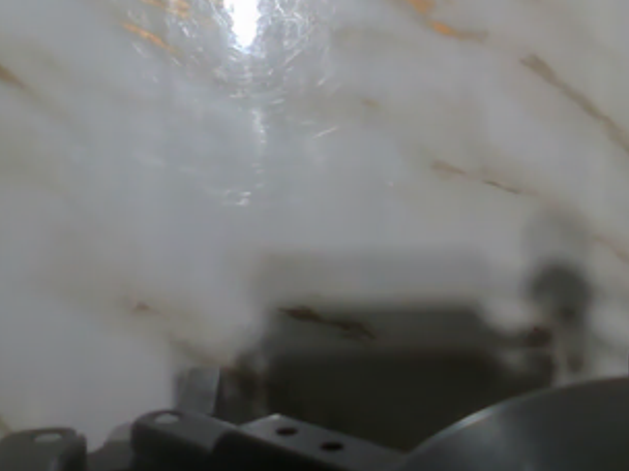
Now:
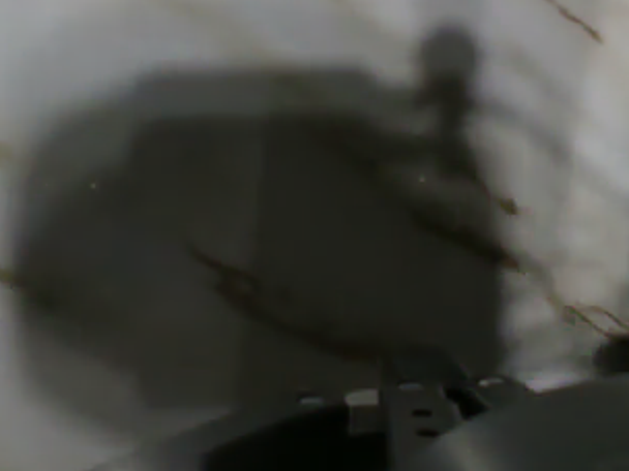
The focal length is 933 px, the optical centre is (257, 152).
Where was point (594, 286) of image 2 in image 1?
out of view
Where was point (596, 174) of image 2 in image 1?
out of view
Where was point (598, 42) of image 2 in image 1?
out of view
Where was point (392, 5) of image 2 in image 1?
out of view
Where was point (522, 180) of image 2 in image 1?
out of view
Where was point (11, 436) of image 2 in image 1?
out of view
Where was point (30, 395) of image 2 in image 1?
out of view
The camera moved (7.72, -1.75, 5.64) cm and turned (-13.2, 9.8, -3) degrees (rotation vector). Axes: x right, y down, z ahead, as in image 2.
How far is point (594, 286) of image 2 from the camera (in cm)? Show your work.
In image 1: out of view, so can't triangulate
Depth by eye ~ 44.3 cm
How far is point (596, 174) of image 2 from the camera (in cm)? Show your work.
In image 1: out of view, so can't triangulate
Depth by eye ~ 42.8 cm
